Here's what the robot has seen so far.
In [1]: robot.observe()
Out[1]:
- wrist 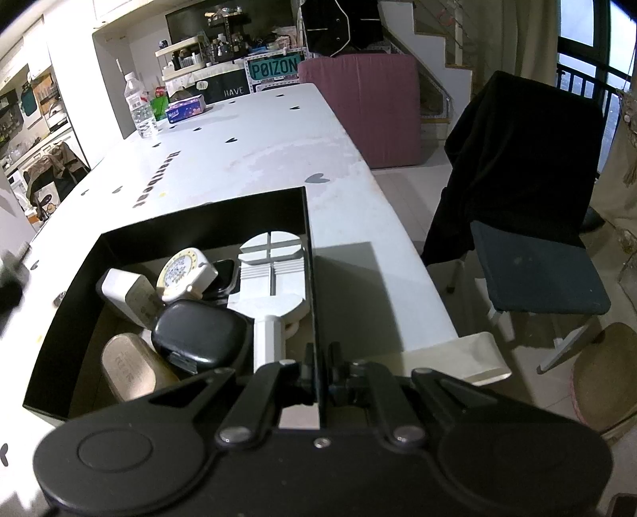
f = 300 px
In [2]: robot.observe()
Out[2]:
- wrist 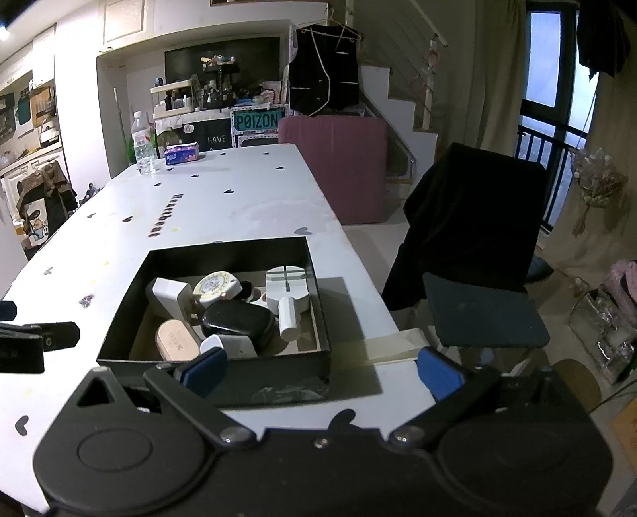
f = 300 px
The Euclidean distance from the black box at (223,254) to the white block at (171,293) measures 3 in.
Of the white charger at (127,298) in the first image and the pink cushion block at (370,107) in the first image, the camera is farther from the pink cushion block.
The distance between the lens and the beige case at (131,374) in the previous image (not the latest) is 6 in.
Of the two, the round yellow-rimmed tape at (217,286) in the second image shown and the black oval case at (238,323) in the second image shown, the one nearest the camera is the black oval case.
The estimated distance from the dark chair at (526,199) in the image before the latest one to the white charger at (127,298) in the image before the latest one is 36 in.
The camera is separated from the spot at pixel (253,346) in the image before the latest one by 7 in.
